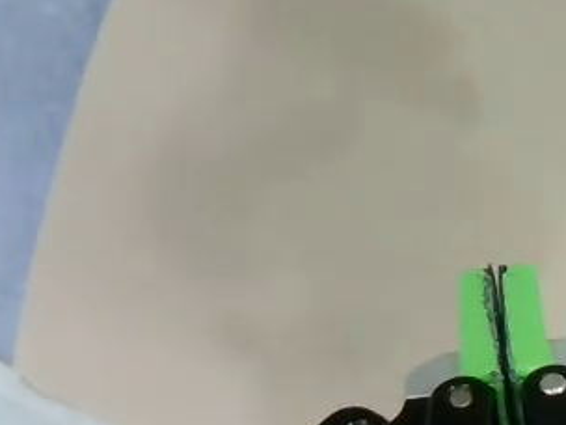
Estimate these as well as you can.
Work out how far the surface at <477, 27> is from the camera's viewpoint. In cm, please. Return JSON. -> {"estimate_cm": 31.6}
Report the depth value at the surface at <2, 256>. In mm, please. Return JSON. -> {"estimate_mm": 1476}
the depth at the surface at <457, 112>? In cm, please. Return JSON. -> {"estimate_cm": 33.2}
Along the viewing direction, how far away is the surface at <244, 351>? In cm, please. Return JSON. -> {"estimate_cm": 39.9}
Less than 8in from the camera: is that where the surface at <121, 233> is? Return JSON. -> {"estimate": false}
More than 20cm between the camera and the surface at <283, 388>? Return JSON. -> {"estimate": true}
